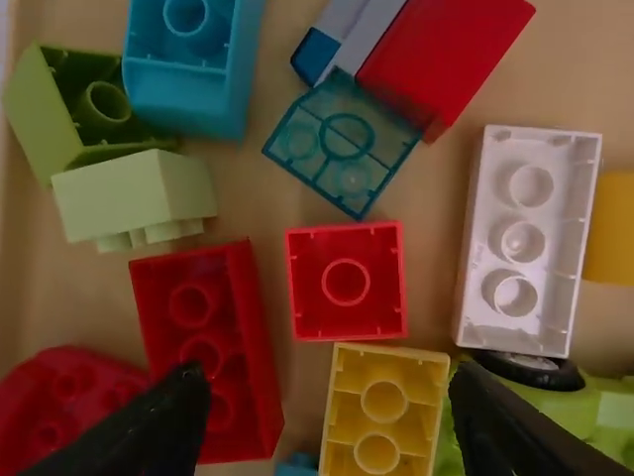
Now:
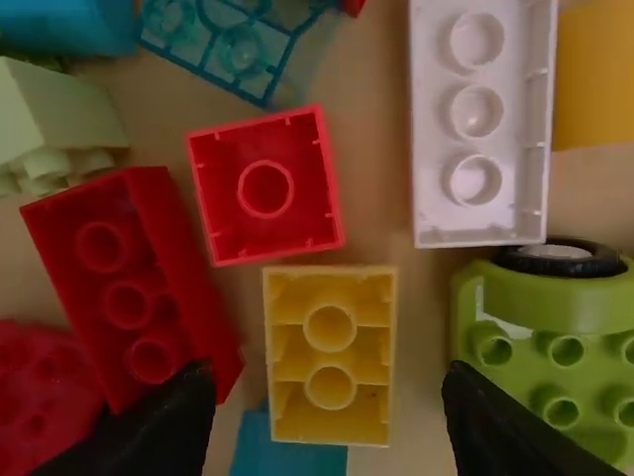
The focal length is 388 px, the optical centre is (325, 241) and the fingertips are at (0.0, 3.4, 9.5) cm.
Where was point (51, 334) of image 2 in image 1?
[118, 368]
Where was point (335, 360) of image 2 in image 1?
[383, 430]
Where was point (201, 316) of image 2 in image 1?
[262, 376]
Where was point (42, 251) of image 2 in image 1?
[139, 301]
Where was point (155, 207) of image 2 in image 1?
[242, 278]
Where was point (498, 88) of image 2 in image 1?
[542, 227]
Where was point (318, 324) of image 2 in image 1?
[373, 396]
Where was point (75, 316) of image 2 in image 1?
[154, 361]
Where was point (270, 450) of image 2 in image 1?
out of view
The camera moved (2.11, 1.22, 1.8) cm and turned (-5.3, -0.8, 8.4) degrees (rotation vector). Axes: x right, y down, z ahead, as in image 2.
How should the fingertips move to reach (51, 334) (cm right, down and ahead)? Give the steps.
Match in image 1: (118, 368)
Lens distortion: small
With the camera's turn undone = (118, 368) rotated by (5.3, 0.8, -8.4) degrees = (148, 356)
Shift in x = 148 - 51 = 97 px
Pixels from centre = 148 - 325 = -177 px
Depth = (focal length · move right - pixels from centre · move ahead) / shift = (388 · 2.11 - (-177) · 1.8) / 97 = (818.68 - (-318.6)) / 97 = 1137.28 / 97 = 11.7 cm
Right of the camera ≈ -8.4 cm
Down from the camera ≈ 2.9 cm
Offset = (right, down, depth) - fingertips = (-8.4, 2.9, 11.7) - (0.0, 3.4, 9.5) = (-8.4, -0.5, 2.2) cm
Between the fingers? no
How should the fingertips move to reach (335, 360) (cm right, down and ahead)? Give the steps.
Match in image 1: (383, 430)
Lens distortion: small
With the camera's turn undone = (383, 430) rotated by (5.3, 0.8, -8.4) degrees = (410, 378)
Shift in x = 410 - 335 = 75 px
Pixels from centre = 410 - 325 = 85 px
Depth = (focal length · move right - pixels from centre · move ahead) / shift = (388 · 2.11 - 85 · 1.8) / 75 = (818.68 - 153) / 75 = 665.68 / 75 = 8.9 cm
Right of the camera = (x - centre x) · depth / focal length = (335 - 325) · 8.9 / 388 = 0.2 cm
Down from the camera = (y - centre y) · depth / focal length = (360 - 241) · 8.9 / 388 = 2.7 cm
Offset = (right, down, depth) - fingertips = (0.2, 2.7, 8.9) - (0.0, 3.4, 9.5) = (0.2, -0.7, -0.6) cm
Between the fingers? yes
